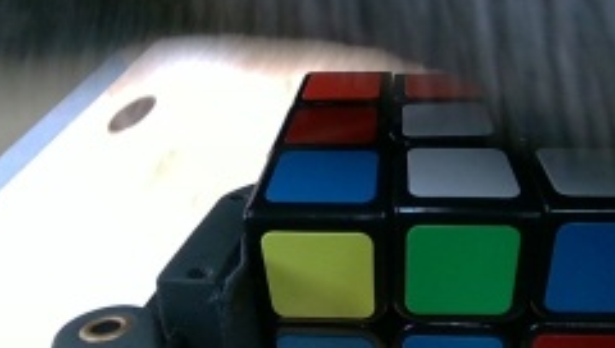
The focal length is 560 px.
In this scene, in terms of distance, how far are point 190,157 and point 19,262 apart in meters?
0.139

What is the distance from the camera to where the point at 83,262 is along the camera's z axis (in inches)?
14.86

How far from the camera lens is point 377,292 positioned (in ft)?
0.258

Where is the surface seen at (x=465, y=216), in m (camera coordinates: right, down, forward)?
(0.021, 0.006, 0.072)

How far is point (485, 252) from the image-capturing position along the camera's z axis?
74 millimetres

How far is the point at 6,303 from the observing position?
0.384m

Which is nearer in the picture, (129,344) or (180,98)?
(129,344)

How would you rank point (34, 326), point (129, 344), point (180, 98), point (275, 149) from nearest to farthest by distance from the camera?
point (129, 344) → point (275, 149) → point (34, 326) → point (180, 98)

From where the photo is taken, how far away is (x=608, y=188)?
0.073 metres

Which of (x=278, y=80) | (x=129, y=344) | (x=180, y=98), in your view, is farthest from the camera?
(x=180, y=98)

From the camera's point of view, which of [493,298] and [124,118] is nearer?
[493,298]

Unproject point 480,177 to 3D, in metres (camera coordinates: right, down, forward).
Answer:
(0.025, 0.001, 0.078)

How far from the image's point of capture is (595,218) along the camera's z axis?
7.0 cm

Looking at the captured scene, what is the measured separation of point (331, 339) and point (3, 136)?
1710 millimetres

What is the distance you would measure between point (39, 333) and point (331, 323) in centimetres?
31.1

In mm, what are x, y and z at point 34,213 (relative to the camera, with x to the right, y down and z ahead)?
(-208, 32, 461)

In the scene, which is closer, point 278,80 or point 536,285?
point 536,285

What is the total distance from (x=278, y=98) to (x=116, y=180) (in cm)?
13.6

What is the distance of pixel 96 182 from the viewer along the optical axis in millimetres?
452

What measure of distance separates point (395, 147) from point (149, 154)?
37.9cm

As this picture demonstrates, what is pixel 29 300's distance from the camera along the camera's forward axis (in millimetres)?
373

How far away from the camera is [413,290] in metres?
0.078
